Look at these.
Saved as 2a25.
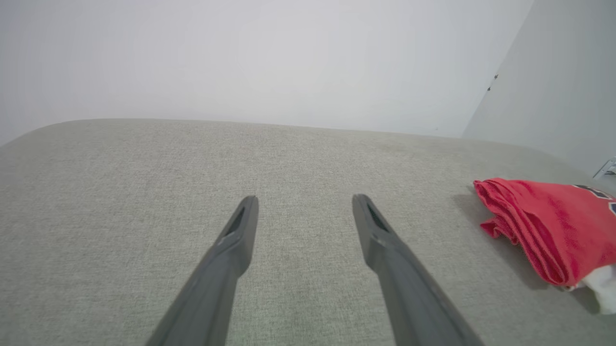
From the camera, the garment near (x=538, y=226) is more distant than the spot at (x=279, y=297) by 5.1 cm.
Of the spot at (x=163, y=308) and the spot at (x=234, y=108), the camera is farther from the spot at (x=234, y=108).
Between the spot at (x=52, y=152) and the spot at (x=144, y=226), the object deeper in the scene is the spot at (x=52, y=152).
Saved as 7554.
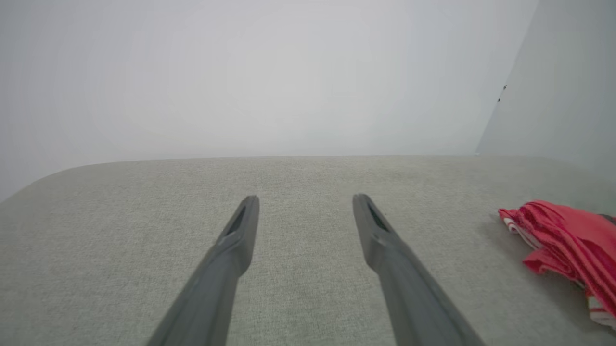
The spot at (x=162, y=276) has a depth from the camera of 19.9 cm.
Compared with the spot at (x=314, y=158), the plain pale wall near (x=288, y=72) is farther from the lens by 10.2 cm.
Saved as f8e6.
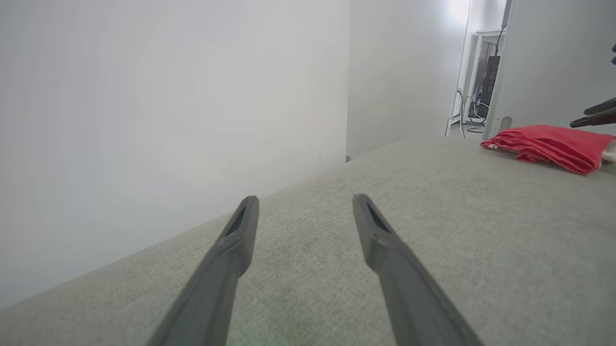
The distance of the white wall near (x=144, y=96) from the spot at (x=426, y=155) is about 43.1 cm.
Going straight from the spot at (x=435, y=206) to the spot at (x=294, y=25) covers 38.8 cm.
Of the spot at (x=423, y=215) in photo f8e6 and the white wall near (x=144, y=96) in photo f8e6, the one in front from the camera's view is the spot at (x=423, y=215) in photo f8e6.
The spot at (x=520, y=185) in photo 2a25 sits 25.9 cm from the camera.
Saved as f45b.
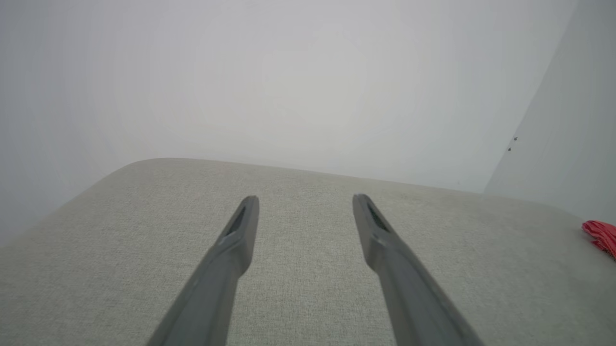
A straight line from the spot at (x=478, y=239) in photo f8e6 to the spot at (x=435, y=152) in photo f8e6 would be 26.1 cm long.
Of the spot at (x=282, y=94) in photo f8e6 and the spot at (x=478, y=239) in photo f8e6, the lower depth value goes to the spot at (x=478, y=239) in photo f8e6.
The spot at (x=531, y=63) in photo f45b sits 64.5 cm from the camera.
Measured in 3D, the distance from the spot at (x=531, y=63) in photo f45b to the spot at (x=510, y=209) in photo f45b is 45.3 cm.
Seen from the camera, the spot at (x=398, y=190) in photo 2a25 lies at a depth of 29.1 cm.
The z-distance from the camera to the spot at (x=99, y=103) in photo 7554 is 46.8 cm.
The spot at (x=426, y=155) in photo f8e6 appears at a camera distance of 40.4 cm.
